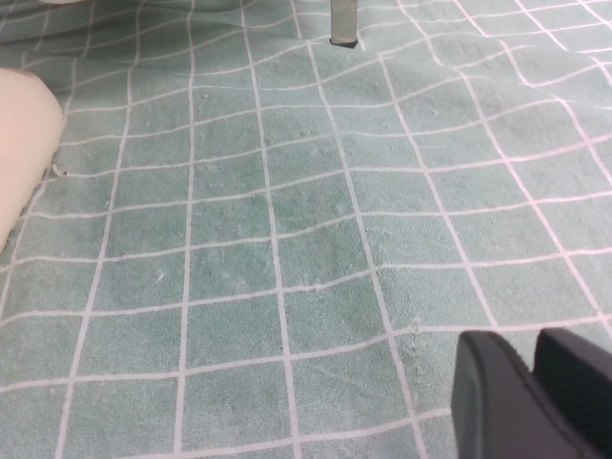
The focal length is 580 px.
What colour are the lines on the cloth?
The lines are a pale pinkish white.
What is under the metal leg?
The checked cloth is under the metal leg.
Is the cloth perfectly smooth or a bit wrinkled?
The cloth is a bit wrinkled.
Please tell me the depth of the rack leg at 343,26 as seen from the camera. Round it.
50 cm
